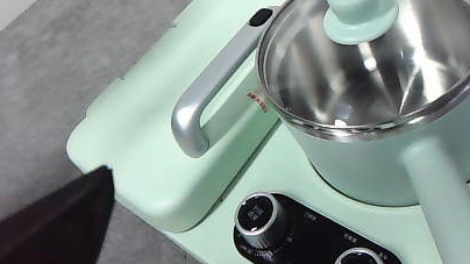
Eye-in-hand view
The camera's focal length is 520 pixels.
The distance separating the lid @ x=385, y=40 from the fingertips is 21.6 cm.
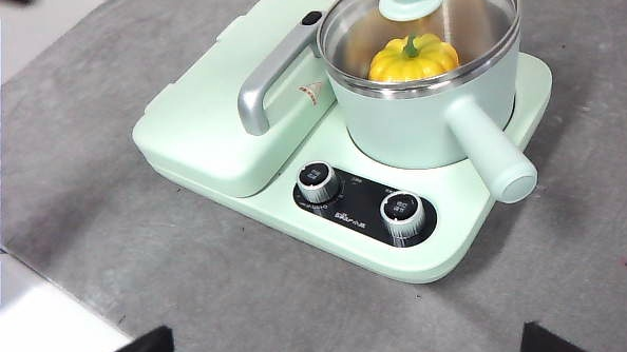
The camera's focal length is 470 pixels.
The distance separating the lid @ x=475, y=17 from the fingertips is 35.9 cm.
